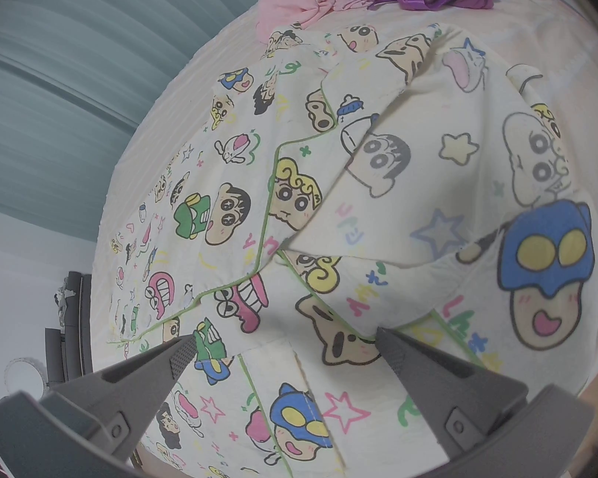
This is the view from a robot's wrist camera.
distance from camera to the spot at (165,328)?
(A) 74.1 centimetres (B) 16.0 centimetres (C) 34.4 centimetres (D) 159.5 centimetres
B
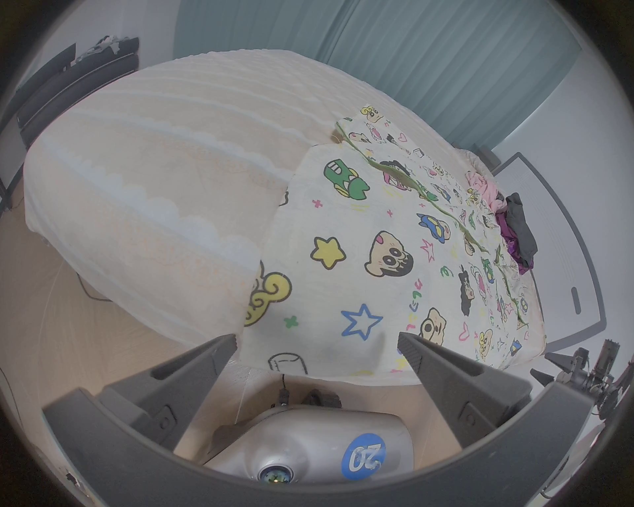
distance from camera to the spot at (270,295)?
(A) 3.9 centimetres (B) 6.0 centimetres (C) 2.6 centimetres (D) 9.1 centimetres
D
